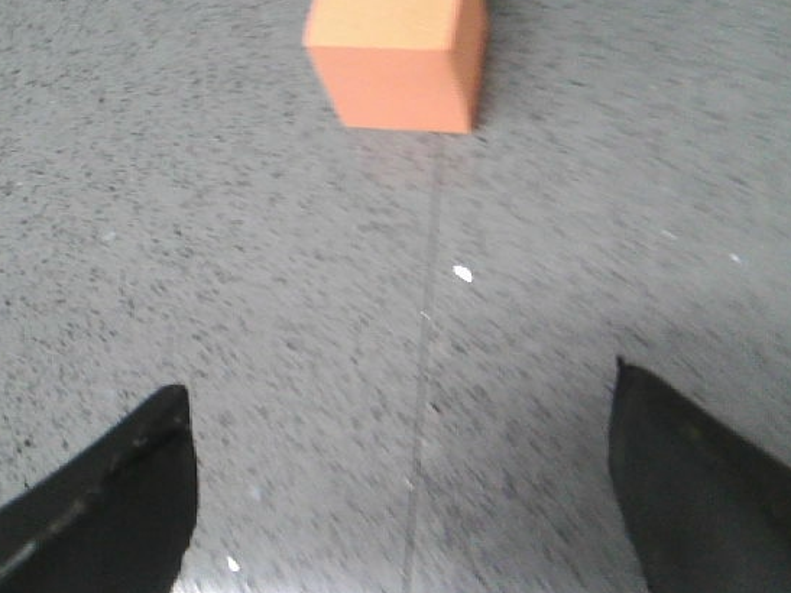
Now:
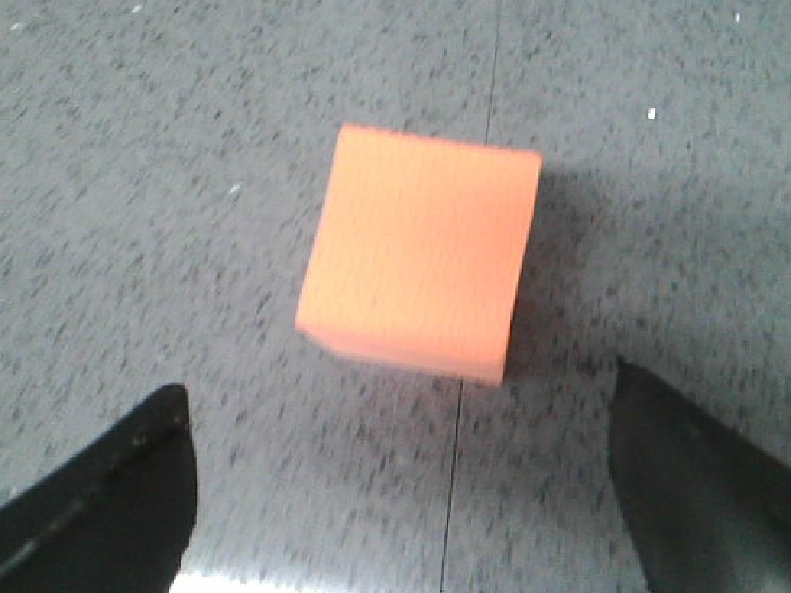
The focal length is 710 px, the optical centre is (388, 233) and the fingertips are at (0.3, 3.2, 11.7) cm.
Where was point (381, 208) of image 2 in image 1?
out of view
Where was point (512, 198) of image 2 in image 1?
out of view
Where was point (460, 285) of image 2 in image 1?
[421, 9]
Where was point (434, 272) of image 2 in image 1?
[402, 4]
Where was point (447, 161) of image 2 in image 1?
out of view
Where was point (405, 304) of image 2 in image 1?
[382, 24]
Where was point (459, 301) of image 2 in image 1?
[421, 19]
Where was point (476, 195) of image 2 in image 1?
out of view
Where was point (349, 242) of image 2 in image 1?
out of view
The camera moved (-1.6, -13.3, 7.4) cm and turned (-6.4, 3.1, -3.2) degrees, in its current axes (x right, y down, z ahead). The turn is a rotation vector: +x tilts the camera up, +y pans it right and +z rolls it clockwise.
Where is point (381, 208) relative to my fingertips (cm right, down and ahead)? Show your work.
Same point in image 1: out of view, so can't triangulate
Depth ~ 20.6 cm
Right of the camera = (x - centre x) * depth / focal length = (381 - 388) * 20.6 / 710 = -0.2 cm
Down from the camera = (y - centre y) * depth / focal length = (208 - 233) * 20.6 / 710 = -0.7 cm
From the fingertips = (right, down, depth) - fingertips = (-0.2, -0.7, 20.6) - (0.3, 3.2, 11.7) = (-0.5, -3.9, 8.9) cm
Is that point where the fingertips would close? no
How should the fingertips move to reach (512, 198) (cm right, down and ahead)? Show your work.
Same point in image 1: out of view, so can't triangulate
Depth ~ 20.3 cm
Right of the camera = (x - centre x) * depth / focal length = (512 - 388) * 20.3 / 710 = 3.5 cm
Down from the camera = (y - centre y) * depth / focal length = (198 - 233) * 20.3 / 710 = -1.0 cm
From the fingertips = (right, down, depth) - fingertips = (3.5, -1.0, 20.3) - (0.3, 3.2, 11.7) = (3.2, -4.2, 8.6) cm
Is that point where the fingertips would close? no
